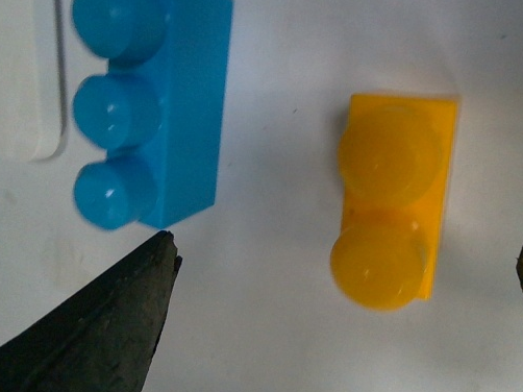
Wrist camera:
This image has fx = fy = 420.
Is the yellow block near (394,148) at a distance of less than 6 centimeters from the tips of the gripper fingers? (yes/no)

Yes.

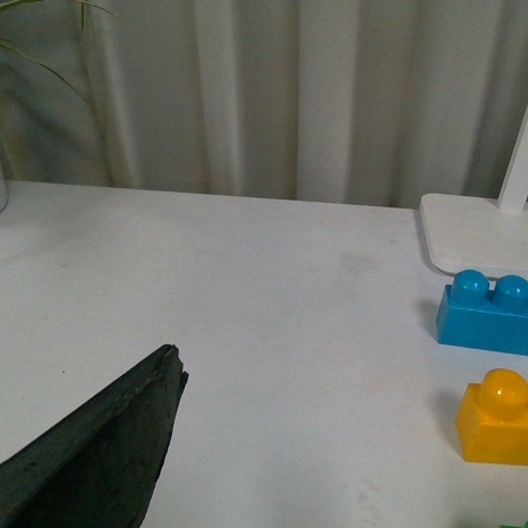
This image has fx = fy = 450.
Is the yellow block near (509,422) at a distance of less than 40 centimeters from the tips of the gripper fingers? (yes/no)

Yes.

